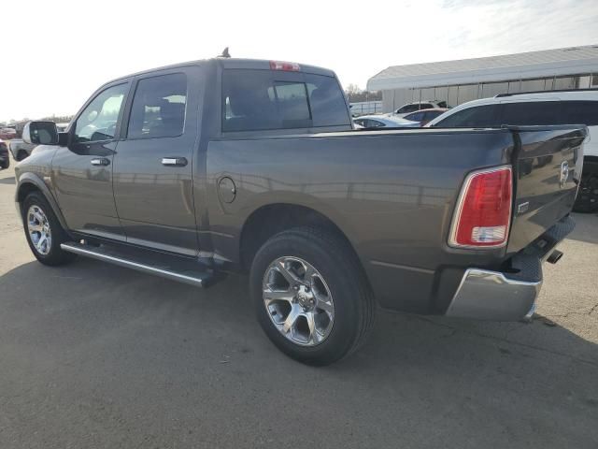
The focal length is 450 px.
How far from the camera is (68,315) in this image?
3.83 m

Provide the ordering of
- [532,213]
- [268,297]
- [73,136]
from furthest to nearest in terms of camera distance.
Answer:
[73,136]
[268,297]
[532,213]

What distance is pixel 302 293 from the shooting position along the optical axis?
2887 mm

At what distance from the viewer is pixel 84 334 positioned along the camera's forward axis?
3473 millimetres

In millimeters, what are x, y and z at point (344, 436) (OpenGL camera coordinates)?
(232, -1082, -2311)

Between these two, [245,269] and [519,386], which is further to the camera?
[245,269]

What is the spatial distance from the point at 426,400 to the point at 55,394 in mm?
2209

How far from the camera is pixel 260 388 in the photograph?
2.74 metres

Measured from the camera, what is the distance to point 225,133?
332 cm

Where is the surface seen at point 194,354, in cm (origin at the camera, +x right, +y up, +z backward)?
(-73, -91, -317)

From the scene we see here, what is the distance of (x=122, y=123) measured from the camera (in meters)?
3.88

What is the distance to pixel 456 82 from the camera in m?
26.5

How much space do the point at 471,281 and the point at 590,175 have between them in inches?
236

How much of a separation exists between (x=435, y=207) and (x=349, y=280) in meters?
0.69

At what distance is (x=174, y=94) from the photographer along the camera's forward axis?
3549 millimetres

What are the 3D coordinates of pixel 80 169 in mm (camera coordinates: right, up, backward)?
(-2018, 506, -4180)

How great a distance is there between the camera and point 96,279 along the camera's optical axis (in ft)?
15.5

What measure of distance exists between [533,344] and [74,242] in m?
4.34

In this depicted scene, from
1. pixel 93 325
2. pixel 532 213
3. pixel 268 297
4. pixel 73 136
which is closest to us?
pixel 532 213

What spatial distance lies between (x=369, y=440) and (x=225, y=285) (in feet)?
8.16

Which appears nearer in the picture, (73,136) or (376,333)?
(376,333)

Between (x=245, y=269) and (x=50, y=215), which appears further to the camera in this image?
(x=50, y=215)

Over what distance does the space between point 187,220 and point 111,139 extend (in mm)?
1193
